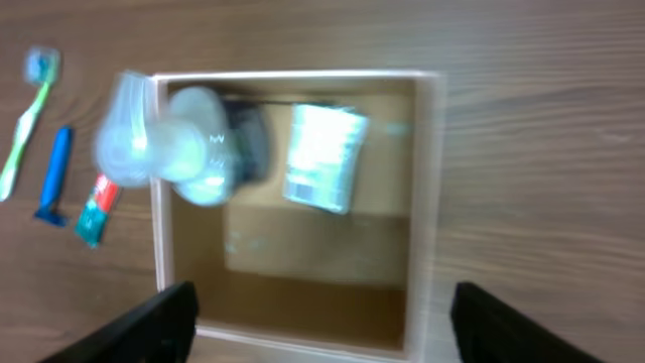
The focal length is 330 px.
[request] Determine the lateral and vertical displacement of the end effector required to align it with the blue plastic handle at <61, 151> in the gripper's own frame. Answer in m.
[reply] 0.287m to the left / 0.049m down
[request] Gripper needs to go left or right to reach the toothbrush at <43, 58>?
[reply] Left
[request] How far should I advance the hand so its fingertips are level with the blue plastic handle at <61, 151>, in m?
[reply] Approx. 0.265m
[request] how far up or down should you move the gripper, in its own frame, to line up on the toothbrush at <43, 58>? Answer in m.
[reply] 0.045m up
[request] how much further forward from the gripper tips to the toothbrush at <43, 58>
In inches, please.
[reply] Approx. 11.5in
